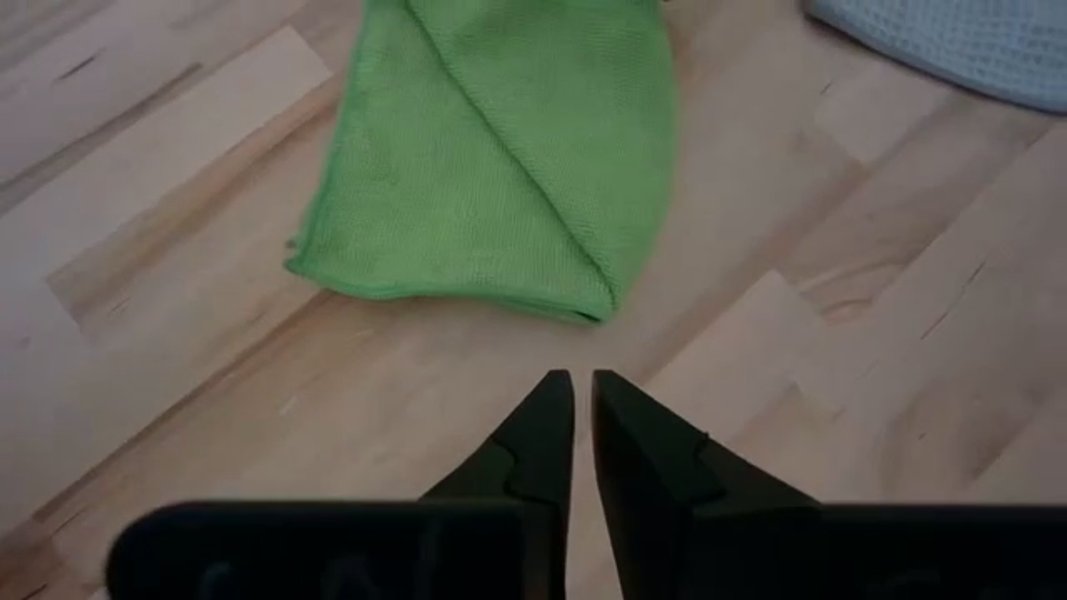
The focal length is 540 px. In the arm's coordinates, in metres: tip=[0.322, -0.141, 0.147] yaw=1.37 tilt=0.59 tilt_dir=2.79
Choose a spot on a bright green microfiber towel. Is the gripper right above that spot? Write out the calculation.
Bright green microfiber towel: at (494, 192)
Where the gripper would land: (528, 420)
Gap right in the image ~ -0.018 m
Gap up in the image ~ 0.110 m
Image right, in the arm's axes = (cos(yaw), sin(yaw)) = (cos(1.37), sin(1.37)) = (0.199, 0.980)
Image up, in the arm's axes = (-sin(yaw), cos(yaw)) = (-0.980, 0.199)
Move = gap right * image right + gap up * image up = -0.018 * (0.199, 0.980) + 0.110 * (-0.980, 0.199) = (-0.111, 0.004) m
Goal = tip + move = (0.322, -0.141) + (-0.111, 0.004) = (0.211, -0.137) m
Length of the move = sqrt((-0.111)**2 + 0.004**2) = 0.111 m
Lined up (within 0.02 m)? 0.111 >= 0.02, so no
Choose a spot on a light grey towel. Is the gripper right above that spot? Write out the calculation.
Light grey towel: at (987, 44)
Where the gripper would land: (528, 420)
Gap right in the image ~ 0.256 m
Gap up in the image ~ 0.205 m
Image right, in the arm's axes = (cos(yaw), sin(yaw)) = (cos(1.37), sin(1.37)) = (0.199, 0.980)
Image up, in the arm's axes = (-sin(yaw), cos(yaw)) = (-0.980, 0.199)
Move = gap right * image right + gap up * image up = 0.256 * (0.199, 0.980) + 0.205 * (-0.980, 0.199) = (-0.150, 0.292) m
Goal = tip + move = (0.322, -0.141) + (-0.150, 0.292) = (0.172, 0.151) m
Length of the move = sqrt((-0.150)**2 + 0.292**2) = 0.328 m
Lined up (within 0.02 m)? 0.328 >= 0.02, so no
